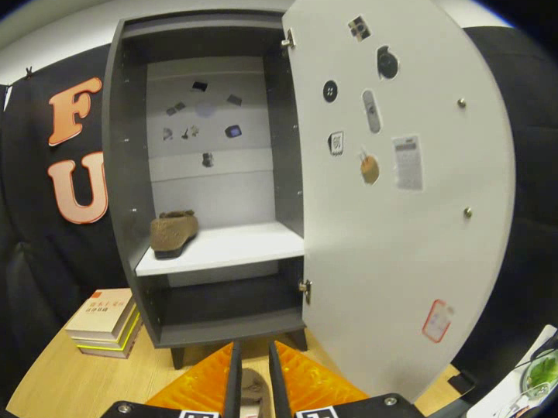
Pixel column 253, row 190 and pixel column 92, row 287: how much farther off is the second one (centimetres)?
About 19 centimeters.
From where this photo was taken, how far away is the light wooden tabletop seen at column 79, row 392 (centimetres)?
About 20 centimeters.
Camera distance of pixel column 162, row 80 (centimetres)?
About 36 centimeters.
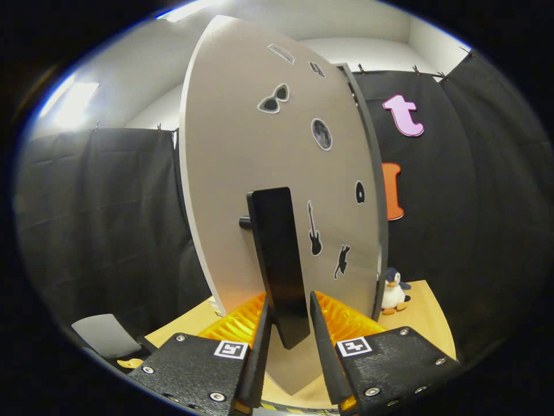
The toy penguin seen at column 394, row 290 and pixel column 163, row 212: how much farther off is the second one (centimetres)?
About 42 centimeters.
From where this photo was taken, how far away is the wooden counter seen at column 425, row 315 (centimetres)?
About 41 centimeters.
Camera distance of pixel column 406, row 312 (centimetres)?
About 47 centimeters.
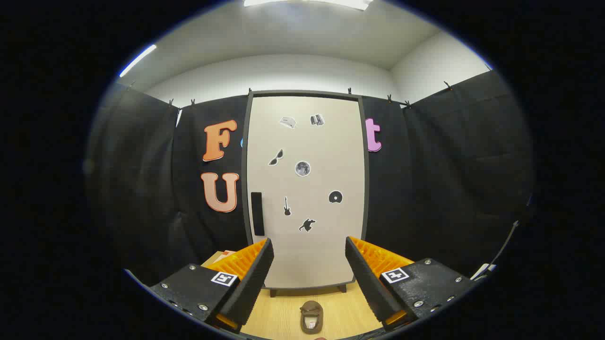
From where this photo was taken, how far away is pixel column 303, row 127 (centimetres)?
About 31 centimeters.
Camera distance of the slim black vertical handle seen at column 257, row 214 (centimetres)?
About 29 centimeters.
